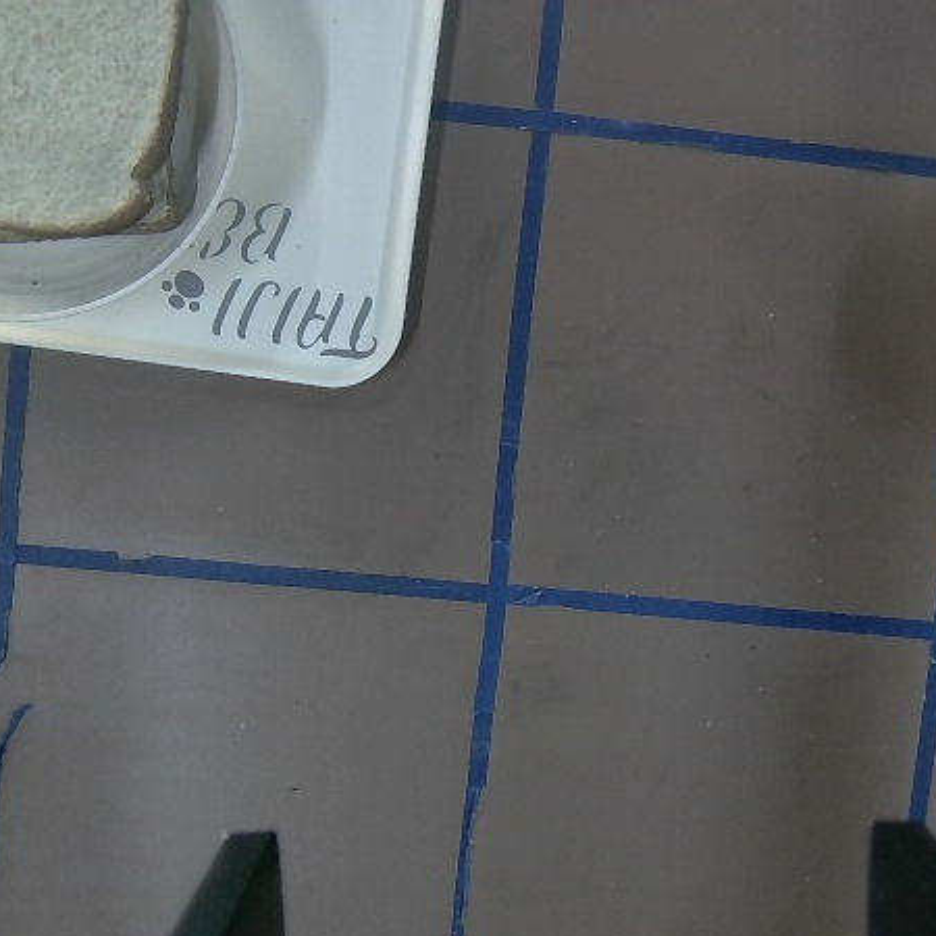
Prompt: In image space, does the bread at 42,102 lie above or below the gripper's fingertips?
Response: In the image, the bread at 42,102 is above the gripper's fingertips.

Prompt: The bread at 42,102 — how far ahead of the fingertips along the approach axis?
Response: It's 10.5 in.

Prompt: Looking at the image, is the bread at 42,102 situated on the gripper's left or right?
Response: Pretty sure it's left.

